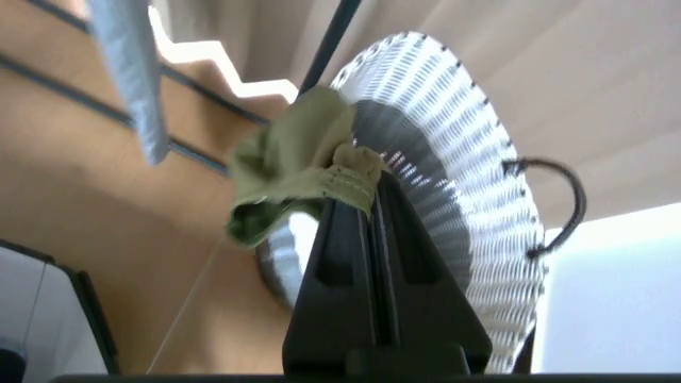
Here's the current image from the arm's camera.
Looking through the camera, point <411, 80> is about 58.5 cm away.
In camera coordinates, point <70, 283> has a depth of 41.8 cm.
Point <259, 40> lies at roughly 77.4 cm from the camera.
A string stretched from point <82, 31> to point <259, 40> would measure 39.4 cm.
